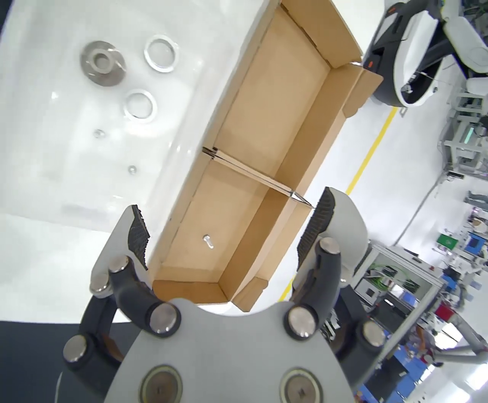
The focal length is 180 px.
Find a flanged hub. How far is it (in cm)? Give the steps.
Position in the image: (102, 63)
Endpoints: (88, 78), (117, 50)
Size in pixels = √((117 − 88)² + (78 − 50)²) = 40 px
True size ≈ 5.5 cm
Depth = focal length × true size ÷ size in pixels = 180 × 5.5 ÷ 40 = 24.8 cm
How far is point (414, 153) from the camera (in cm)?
220.4
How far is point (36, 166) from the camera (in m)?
0.26
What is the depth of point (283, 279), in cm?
192.2
